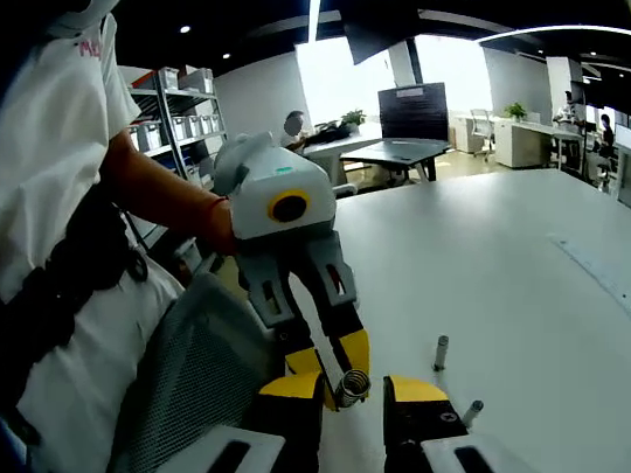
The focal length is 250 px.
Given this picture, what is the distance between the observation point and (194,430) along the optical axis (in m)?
0.17

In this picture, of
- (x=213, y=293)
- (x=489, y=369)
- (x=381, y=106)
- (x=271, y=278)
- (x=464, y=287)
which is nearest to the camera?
(x=271, y=278)

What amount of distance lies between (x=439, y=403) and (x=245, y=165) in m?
0.17

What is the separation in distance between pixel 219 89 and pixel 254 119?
92.3cm

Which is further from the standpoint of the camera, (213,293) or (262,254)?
(213,293)

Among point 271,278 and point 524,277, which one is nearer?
point 271,278

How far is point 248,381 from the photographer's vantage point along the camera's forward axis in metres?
0.28

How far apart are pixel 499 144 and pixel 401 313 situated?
397.8cm

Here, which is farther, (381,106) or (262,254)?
(381,106)

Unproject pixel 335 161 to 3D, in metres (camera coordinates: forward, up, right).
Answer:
(2.068, 0.646, 0.165)

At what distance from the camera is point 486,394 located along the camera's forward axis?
0.604 feet

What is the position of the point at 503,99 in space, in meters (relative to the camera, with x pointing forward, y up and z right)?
(3.303, 2.861, 3.543)

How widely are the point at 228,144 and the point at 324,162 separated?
6.915ft

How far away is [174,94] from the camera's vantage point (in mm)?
1766

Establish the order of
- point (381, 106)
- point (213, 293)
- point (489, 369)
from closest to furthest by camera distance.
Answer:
point (489, 369) → point (213, 293) → point (381, 106)

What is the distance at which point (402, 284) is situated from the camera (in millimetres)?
385

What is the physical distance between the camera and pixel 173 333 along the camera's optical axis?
0.24 m

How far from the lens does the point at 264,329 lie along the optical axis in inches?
13.60

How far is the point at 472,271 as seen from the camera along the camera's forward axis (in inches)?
14.18

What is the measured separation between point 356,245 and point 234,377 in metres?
0.36

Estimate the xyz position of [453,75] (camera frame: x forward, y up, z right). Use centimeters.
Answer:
(334.4, 308.2, 240.0)

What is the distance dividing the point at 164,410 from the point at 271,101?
14.215 feet

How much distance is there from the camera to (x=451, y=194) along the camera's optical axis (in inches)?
25.37
